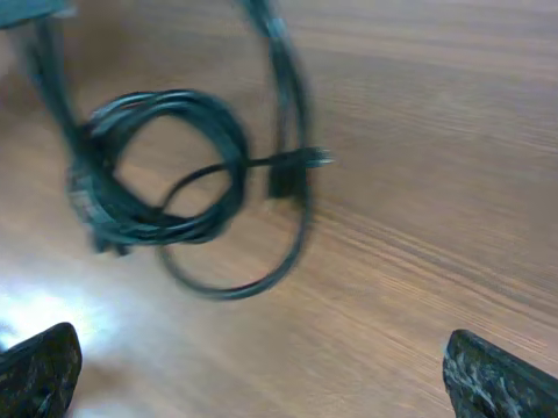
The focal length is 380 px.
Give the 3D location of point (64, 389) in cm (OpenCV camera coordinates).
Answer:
(-5.0, 4.2, 8.6)

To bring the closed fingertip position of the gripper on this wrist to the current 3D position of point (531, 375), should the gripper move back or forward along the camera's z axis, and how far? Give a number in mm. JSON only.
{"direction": "back", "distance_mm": 25}

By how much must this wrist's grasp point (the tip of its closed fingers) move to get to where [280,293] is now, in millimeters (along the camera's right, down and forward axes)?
(5, 57, 315)

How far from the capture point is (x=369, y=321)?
372mm

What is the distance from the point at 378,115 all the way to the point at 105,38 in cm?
60.9

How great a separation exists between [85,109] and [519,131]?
2.194 feet

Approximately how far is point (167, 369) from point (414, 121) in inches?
15.95

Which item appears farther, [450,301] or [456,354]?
[450,301]

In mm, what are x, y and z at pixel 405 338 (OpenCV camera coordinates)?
(118, 121, 357)

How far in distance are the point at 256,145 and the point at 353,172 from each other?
0.466 ft

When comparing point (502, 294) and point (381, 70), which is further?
point (381, 70)

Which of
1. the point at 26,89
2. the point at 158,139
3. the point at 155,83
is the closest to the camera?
the point at 158,139

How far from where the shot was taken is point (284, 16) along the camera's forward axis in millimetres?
629

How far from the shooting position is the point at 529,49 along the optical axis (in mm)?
467

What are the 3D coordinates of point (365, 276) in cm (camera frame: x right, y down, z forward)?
(8.9, 7.0, 39.3)

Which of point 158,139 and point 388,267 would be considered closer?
point 388,267

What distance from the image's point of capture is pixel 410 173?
433mm

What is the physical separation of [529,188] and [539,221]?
3.7 cm

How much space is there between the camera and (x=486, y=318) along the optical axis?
13.60 inches

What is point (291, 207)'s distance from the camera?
0.456m

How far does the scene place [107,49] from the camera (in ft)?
2.436

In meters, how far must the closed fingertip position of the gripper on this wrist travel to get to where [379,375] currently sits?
0.295

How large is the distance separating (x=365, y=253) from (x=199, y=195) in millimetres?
231

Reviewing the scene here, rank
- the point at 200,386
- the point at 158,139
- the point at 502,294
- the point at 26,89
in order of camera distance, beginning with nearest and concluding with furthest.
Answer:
the point at 502,294, the point at 200,386, the point at 158,139, the point at 26,89

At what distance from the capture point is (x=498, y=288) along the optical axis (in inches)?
13.97

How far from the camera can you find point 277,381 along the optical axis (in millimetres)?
369

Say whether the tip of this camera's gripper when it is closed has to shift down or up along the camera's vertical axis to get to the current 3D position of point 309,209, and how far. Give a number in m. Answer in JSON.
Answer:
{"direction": "up", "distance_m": 0.034}
